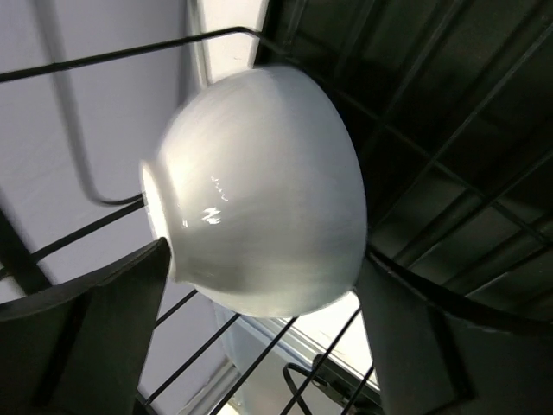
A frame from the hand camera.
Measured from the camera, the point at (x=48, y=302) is 78 mm away.
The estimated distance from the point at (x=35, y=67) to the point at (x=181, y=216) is 195 mm.
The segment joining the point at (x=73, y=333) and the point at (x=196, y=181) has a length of 66 mm.
